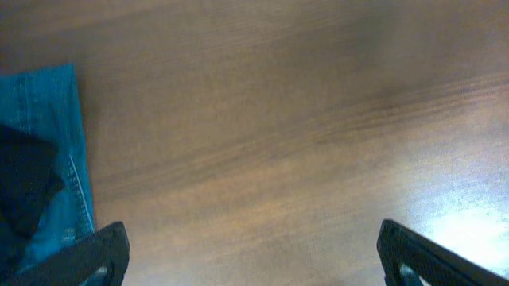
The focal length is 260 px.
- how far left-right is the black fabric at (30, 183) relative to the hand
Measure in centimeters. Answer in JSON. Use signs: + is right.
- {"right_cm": -25.1}
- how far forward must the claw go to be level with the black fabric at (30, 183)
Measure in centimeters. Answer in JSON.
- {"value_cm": 16.5}
